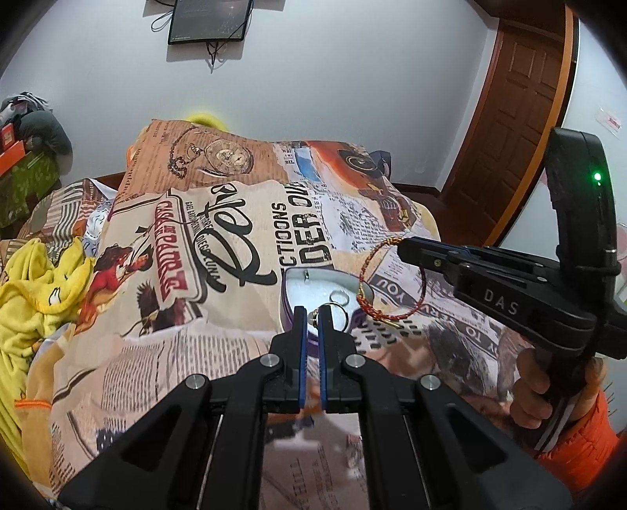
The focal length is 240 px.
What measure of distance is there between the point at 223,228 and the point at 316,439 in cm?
28.0

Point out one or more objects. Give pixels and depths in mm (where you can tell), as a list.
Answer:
- open jewelry box [309, 288]: 264 mm
- gold hoop earring [336, 312]
- red braided bracelet [386, 274]

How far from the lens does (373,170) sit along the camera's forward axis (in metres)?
0.75

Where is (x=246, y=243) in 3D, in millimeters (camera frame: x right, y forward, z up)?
(-90, 315, 14)

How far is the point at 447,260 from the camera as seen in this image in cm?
13.4

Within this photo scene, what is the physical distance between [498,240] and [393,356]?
4.025 ft

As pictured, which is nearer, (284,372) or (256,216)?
(284,372)

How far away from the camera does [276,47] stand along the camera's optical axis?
93.2 cm

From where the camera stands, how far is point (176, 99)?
3.113 feet

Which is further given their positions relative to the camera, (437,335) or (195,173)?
(195,173)

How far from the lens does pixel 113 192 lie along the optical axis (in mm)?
576

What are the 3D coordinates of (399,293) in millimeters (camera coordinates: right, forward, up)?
(113, 302, -53)

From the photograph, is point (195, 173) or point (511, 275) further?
point (195, 173)

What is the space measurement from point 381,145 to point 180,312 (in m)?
1.78

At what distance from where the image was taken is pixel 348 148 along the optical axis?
782 millimetres

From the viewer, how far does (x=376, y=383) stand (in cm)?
6.7

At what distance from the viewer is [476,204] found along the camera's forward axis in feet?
5.54

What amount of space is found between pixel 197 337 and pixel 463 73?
2.31 metres
